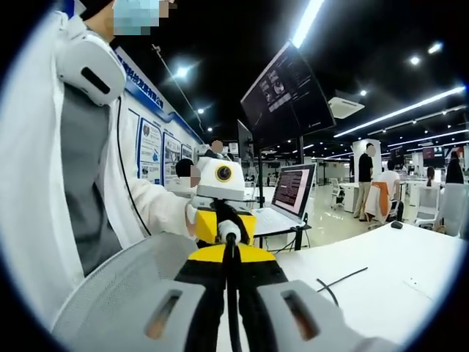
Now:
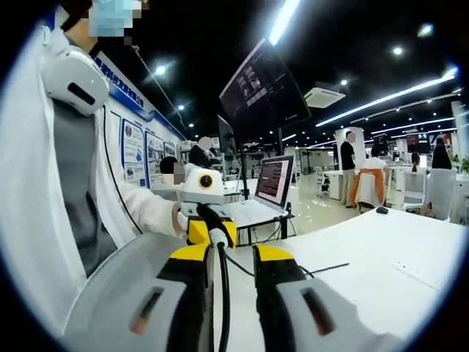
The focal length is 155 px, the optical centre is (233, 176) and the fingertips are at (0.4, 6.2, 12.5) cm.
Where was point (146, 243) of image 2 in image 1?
[156, 244]
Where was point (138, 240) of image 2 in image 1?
[146, 241]
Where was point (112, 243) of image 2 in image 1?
[117, 242]
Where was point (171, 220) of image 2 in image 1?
[184, 218]
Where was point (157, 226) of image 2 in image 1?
[168, 224]
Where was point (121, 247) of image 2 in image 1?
[127, 247]
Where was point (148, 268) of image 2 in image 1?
[156, 269]
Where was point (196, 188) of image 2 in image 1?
[212, 180]
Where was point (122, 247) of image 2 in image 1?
[128, 247]
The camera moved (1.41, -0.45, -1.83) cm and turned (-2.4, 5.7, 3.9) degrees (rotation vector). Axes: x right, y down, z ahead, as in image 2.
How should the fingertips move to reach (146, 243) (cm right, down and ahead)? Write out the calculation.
Same point in image 1: (156, 244)
Lens distortion: too large to triangulate
Estimated depth ~ 27.3 cm
Right of the camera ~ -18.8 cm
Down from the camera ~ 14.4 cm
From the fingertips = (right, down, depth) - fingertips = (-18.8, 14.4, 27.3) - (0.4, 6.2, 12.5) = (-19.2, 8.2, 14.8) cm
Between the fingers? no
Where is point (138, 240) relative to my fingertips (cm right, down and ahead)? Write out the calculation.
Same point in image 1: (146, 241)
Lens distortion: too large to triangulate
Estimated depth ~ 25.4 cm
Right of the camera ~ -19.7 cm
Down from the camera ~ 13.2 cm
From the fingertips = (right, down, depth) - fingertips = (-19.7, 13.2, 25.4) - (0.4, 6.2, 12.5) = (-20.1, 7.0, 12.9) cm
Between the fingers? no
